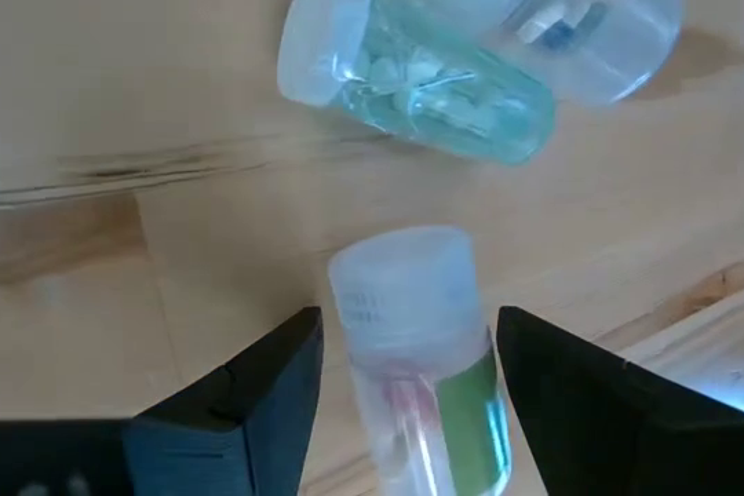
### Tell me whether the hand should shift up or down, as the wrist camera sees it, to point at the white cap.
up

### Please report the left/right offset of the white cap from the gripper.
5 mm to the left

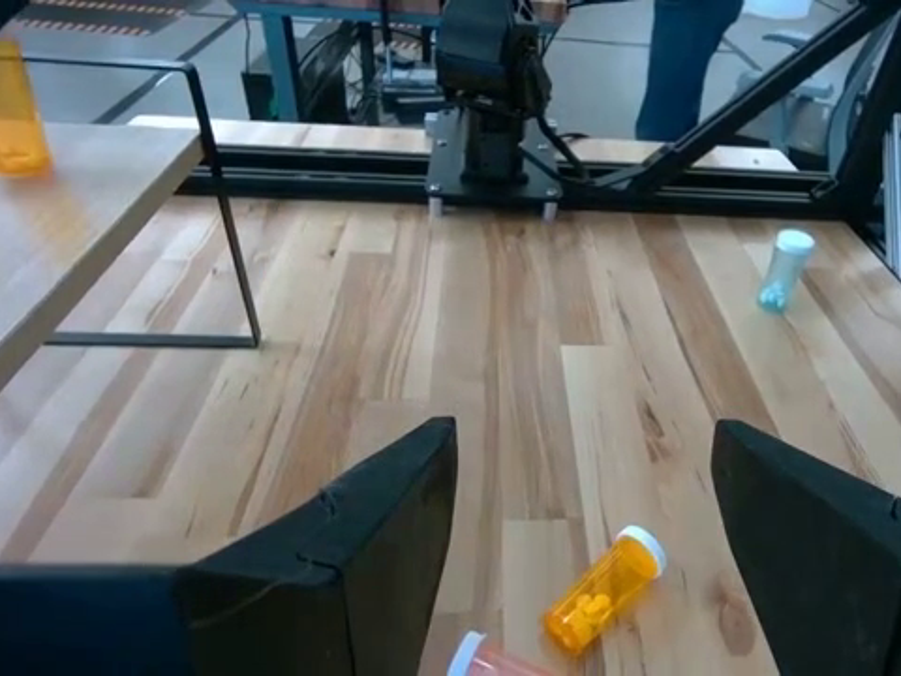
### Tell me whether the hand should shift up or down, as the wrist camera sees it, to point at the orange bottle.
down

### Please report the left/right offset of the orange bottle from the gripper.
19 mm to the right

